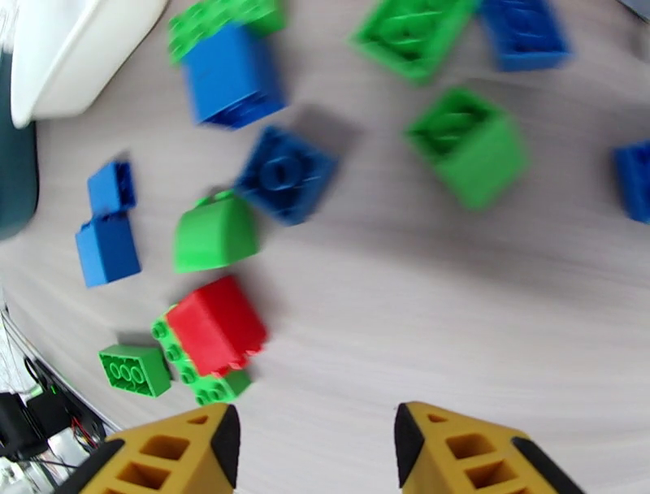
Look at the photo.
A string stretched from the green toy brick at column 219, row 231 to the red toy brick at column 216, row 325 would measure 4.3 cm.
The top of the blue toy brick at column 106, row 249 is 3.1 cm above the table.
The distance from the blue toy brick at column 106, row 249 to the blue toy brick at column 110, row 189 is 3.8 cm.
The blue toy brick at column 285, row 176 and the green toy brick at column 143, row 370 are 16.0 cm apart.
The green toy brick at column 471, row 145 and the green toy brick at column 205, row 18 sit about 14.0 cm from each other.
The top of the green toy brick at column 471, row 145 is 3.0 cm above the table.
